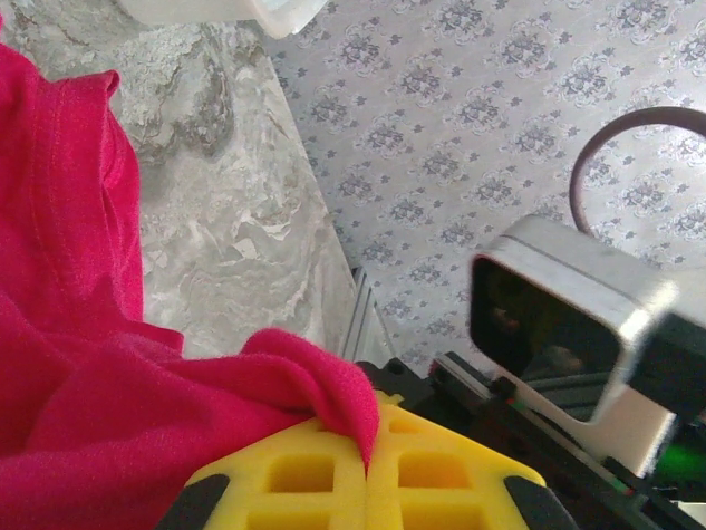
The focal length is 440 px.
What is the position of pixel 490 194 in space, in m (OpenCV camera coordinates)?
(0.197, -0.101, 0.627)

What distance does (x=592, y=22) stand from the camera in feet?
1.637

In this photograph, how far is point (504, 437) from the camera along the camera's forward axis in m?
0.141

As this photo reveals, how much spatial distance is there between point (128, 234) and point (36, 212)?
56mm

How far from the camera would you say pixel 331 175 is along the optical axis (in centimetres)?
64.8

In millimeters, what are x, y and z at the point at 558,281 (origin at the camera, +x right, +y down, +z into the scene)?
(49, 4, 104)

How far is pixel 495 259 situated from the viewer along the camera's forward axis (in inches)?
4.46

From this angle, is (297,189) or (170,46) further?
(297,189)

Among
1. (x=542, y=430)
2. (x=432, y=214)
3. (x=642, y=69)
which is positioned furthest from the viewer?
(x=432, y=214)

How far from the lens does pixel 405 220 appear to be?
0.668m

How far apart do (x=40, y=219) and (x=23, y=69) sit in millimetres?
70

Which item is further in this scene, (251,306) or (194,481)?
(251,306)

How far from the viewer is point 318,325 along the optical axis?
1.683 feet

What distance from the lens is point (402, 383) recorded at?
0.557 ft

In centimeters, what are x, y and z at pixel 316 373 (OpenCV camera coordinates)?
(-0.7, 2.0, 8.0)

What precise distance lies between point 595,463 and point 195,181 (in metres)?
0.311

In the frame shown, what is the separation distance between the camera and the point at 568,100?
54.5cm

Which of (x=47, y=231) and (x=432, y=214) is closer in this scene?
(x=47, y=231)

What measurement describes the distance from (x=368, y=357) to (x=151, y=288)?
43.6 cm

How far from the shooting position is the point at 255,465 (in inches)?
2.59

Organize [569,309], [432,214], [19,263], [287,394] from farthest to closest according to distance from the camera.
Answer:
[432,214], [19,263], [569,309], [287,394]

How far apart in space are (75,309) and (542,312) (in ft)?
0.608

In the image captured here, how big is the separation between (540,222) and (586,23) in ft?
1.698
